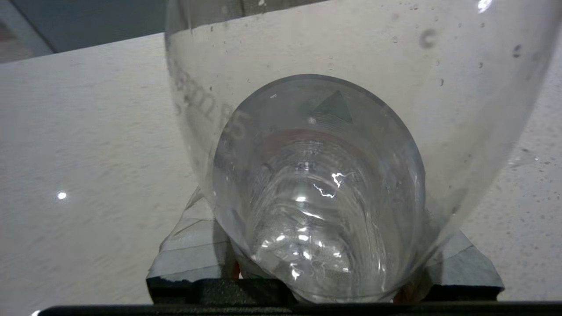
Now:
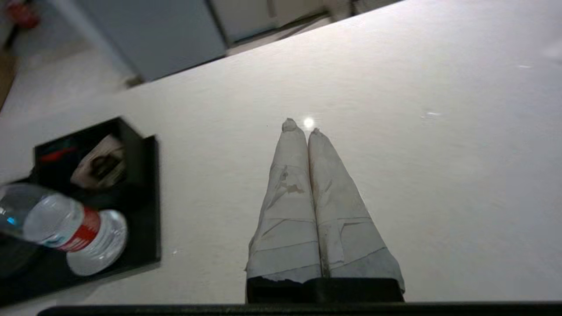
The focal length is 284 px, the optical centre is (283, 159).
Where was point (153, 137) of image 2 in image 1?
out of view
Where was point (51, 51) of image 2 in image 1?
out of view
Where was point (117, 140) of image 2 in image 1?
out of view
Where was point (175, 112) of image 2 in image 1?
[38, 116]
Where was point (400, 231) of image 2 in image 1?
out of view
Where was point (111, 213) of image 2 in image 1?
out of view
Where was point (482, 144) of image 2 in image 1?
out of view
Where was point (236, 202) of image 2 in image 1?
out of view
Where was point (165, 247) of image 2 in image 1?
out of view
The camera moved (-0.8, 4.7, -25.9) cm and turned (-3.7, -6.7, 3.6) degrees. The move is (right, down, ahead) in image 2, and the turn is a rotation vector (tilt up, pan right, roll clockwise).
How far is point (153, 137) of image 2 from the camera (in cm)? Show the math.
Same point in image 1: out of view, so can't triangulate
Depth by eye ≈ 54.8 cm
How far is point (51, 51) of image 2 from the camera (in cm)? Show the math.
Same point in image 1: out of view, so can't triangulate
Depth by eye ≈ 228.2 cm
